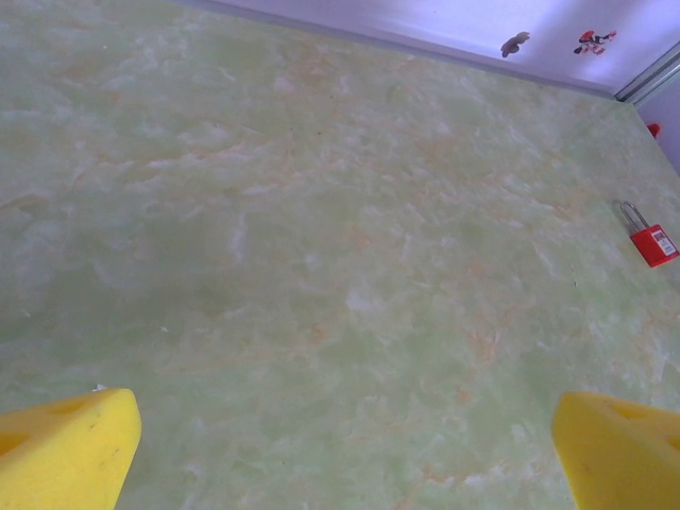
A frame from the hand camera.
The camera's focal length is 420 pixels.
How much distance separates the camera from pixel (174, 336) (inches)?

The depth is 10.1 inches.

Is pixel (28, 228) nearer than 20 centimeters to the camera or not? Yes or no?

No

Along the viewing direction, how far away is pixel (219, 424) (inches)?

Approximately 9.6 inches.

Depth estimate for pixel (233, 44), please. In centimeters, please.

Roughly 39.3 centimeters from the viewpoint.

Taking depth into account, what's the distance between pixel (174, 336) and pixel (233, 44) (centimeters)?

It comes to 28.5 centimeters.

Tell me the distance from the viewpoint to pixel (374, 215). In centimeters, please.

It's about 36.6 centimeters away.

